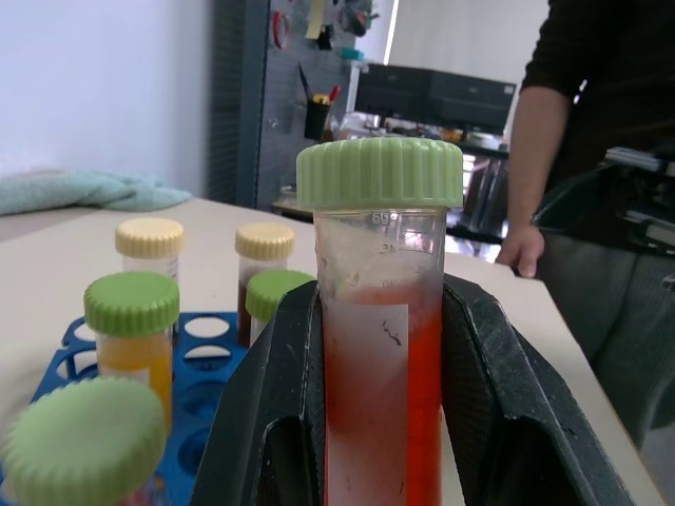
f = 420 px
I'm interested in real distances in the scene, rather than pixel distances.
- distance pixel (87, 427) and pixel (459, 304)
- 9.7 centimetres
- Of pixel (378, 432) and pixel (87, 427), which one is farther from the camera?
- pixel (87, 427)
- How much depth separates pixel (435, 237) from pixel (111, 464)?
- 2.1 centimetres
